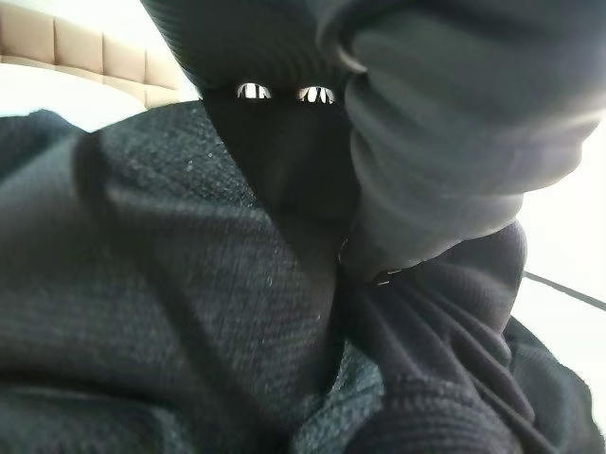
What's the distance to the spot at pixel (x=417, y=173) from the camera position? No need to be exact. Reply in plain English.
The spot at pixel (x=417, y=173) sits about 7 cm away.
camera to the spot at pixel (x=33, y=235) distance pls
No need to be exact. Reply in plain English.
Roughly 7 cm.
How far away from the viewer does the spot at pixel (x=60, y=403) sit? No need to be exact. Reply in plain English.
I'd say 7 cm.
What distance separates the spot at pixel (x=89, y=371) from the camera? No need to be exact. Reply in plain English.
7 cm from the camera.
Looking at this photo, what's the depth of the spot at pixel (x=463, y=223)? No need to be exact. Reply in plain English.
The depth is 8 cm.
What's the range from the camera to the spot at pixel (x=423, y=158)? No need to be exact. Reply in plain English.
I'd say 6 cm.
Range to the spot at pixel (x=137, y=243)? No need to be exact. Reply in plain English.
Estimated at 8 cm.
What is the Euclidean distance between the spot at pixel (x=463, y=223) and the spot at pixel (x=33, y=235)? No need to be exact. Reply in plain English.
Roughly 11 cm in a straight line.
